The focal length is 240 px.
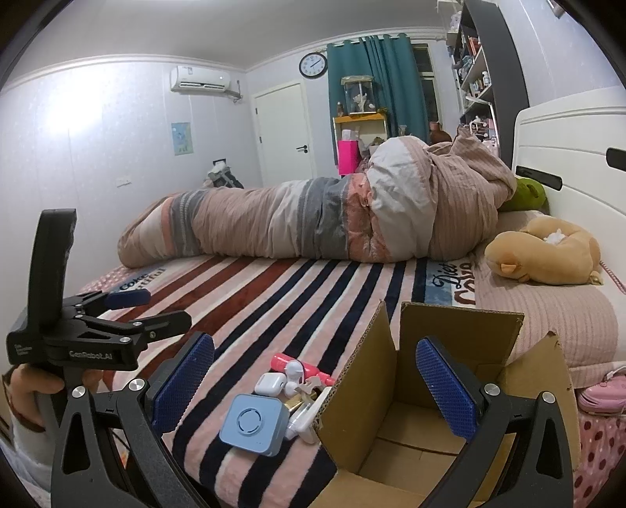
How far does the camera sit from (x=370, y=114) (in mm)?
2302

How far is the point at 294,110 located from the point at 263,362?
342.1 cm

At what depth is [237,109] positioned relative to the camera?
9.380 ft

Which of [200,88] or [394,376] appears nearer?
[394,376]

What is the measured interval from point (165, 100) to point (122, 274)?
91.42 inches

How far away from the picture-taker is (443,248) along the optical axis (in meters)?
0.616

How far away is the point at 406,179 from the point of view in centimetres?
54.8

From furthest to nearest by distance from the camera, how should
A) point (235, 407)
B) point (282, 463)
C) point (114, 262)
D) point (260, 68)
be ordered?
point (260, 68), point (114, 262), point (235, 407), point (282, 463)

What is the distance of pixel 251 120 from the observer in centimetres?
313.8

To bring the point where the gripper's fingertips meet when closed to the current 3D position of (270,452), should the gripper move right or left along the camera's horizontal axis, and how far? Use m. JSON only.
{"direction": "left", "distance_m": 0.051}

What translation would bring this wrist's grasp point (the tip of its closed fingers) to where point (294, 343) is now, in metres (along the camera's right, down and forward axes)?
(-0.037, 0.109, 0.313)

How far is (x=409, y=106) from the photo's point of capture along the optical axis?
219.8 centimetres

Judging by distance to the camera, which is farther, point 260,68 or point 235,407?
point 260,68

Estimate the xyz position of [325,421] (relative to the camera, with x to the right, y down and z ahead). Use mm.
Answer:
(8, 99, 132)

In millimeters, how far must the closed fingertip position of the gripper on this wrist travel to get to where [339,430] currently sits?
88

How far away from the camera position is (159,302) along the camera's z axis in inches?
24.28

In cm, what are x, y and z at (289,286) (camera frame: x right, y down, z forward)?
(-6.4, 5.4, 65.2)

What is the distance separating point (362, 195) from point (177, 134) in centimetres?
261.6

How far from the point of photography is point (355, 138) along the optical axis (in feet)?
8.263

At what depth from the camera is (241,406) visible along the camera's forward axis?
0.909 feet

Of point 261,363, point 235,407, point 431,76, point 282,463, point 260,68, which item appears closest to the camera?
point 282,463

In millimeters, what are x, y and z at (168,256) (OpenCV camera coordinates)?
(-624, -43, 912)

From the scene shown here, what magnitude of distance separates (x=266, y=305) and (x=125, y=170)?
7.538ft

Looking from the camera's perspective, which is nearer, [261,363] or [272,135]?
[261,363]

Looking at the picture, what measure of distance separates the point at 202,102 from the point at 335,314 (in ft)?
10.521

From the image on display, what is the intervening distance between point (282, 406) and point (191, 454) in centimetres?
16.3

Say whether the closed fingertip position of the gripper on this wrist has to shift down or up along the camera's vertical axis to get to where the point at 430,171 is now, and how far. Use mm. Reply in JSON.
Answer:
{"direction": "up", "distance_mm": 282}
